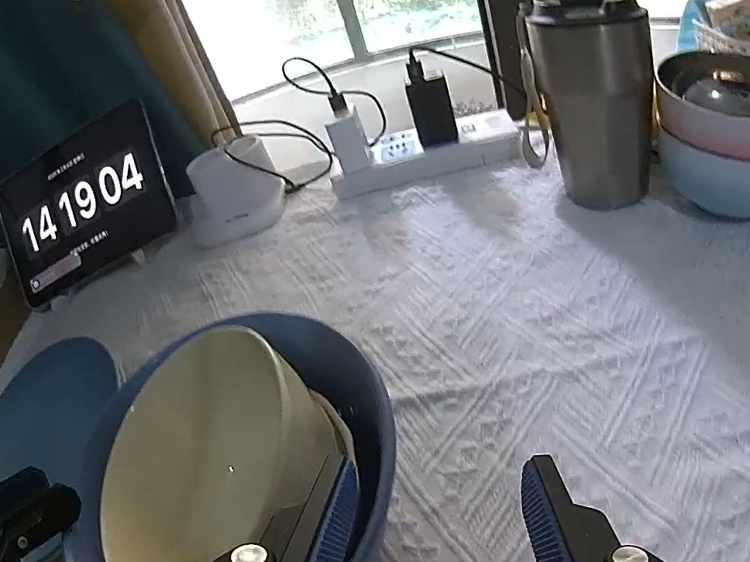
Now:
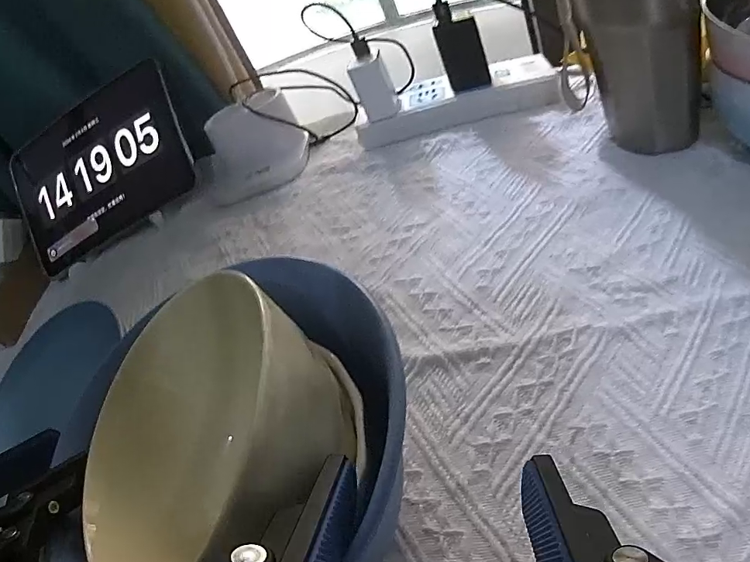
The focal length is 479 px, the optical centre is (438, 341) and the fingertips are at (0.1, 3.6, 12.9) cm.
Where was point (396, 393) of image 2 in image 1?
[386, 426]
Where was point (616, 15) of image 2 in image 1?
[575, 86]
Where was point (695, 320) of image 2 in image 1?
[636, 363]
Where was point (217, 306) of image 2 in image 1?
[226, 358]
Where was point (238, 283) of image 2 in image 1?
[246, 338]
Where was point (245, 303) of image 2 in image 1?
[258, 357]
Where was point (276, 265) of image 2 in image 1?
[273, 319]
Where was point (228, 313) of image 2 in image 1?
[242, 365]
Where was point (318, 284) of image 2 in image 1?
[311, 336]
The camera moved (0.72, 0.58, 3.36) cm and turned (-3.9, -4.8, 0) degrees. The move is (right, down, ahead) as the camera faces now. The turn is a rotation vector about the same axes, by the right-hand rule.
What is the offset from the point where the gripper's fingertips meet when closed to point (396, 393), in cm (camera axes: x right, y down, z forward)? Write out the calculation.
In image 1: (386, 426)
Lens distortion: small
With the camera's turn undone = (386, 426) rotated by (3.9, 4.8, 0) degrees = (427, 392)
Disparity in x = 427 - 396 = 31 px
Pixels from centre = 427 - 438 = -11 px
Depth = (focal length * move right - pixels from centre * move ahead) / disparity = (479 * 0.72 - (-11) * 3.36) / 31 = (344.88 - (-36.96)) / 31 = 381.84 / 31 = 12.3 cm
Right of the camera = (x - centre x) * depth / focal length = (396 - 438) * 12.3 / 479 = -1.1 cm
Down from the camera = (y - centre y) * depth / focal length = (393 - 341) * 12.3 / 479 = 1.3 cm
From the fingertips = (right, down, depth) - fingertips = (-1.1, 1.3, 12.3) - (0.1, 3.6, 12.9) = (-1.2, -2.3, -0.6) cm
Between the fingers? no
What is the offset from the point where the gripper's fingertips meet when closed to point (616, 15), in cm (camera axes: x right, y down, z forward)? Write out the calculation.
In image 1: (575, 86)
Lens distortion: too large to triangulate
Estimated depth: about 22.2 cm
Right of the camera: about 10.6 cm
Down from the camera: about -19.4 cm
From the fingertips = (right, down, depth) - fingertips = (10.6, -19.4, 22.2) - (0.1, 3.6, 12.9) = (10.5, -23.0, 9.3) cm
Between the fingers? no
